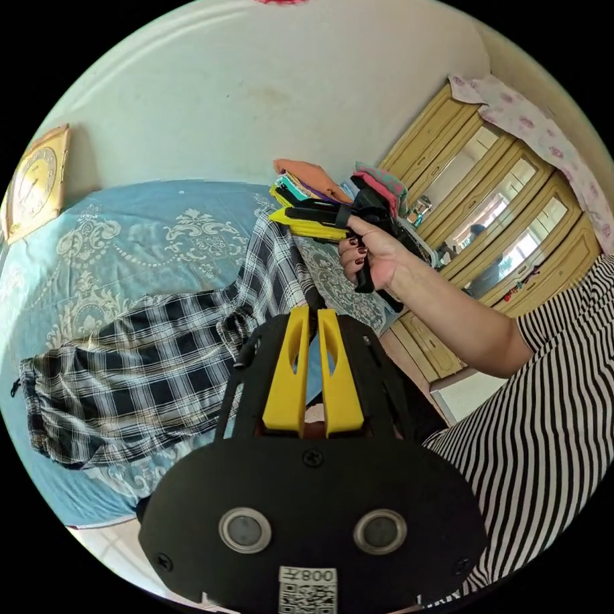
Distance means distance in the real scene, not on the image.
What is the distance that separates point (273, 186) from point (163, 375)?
1.23m

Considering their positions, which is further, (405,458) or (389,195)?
(389,195)

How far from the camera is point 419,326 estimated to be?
177.3 cm

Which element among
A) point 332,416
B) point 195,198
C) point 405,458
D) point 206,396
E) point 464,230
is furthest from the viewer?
point 464,230

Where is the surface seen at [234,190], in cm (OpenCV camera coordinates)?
(-41.8, -67.2, 94.0)

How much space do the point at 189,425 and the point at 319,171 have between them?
1312 millimetres

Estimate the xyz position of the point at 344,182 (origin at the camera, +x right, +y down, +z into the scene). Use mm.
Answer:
(329, -1141, 1511)

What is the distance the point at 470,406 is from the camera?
1.35m

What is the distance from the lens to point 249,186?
3.500 ft

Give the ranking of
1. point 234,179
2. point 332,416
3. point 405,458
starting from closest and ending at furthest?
point 405,458, point 332,416, point 234,179

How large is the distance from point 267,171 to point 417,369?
93.00 inches

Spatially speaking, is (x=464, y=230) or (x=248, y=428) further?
(x=464, y=230)

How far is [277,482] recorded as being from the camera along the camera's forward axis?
0.128 ft

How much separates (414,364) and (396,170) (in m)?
2.08

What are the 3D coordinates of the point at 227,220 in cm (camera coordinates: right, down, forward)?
(-34.8, -38.1, 74.6)

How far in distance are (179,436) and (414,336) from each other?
83.55 inches

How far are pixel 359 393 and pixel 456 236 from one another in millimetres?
2076

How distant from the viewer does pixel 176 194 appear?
69.2 cm

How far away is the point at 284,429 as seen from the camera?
2.37 inches

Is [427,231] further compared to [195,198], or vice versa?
[427,231]

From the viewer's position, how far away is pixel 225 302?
19.58 inches

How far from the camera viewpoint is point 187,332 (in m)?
0.40

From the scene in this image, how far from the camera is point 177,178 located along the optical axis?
2.553 ft
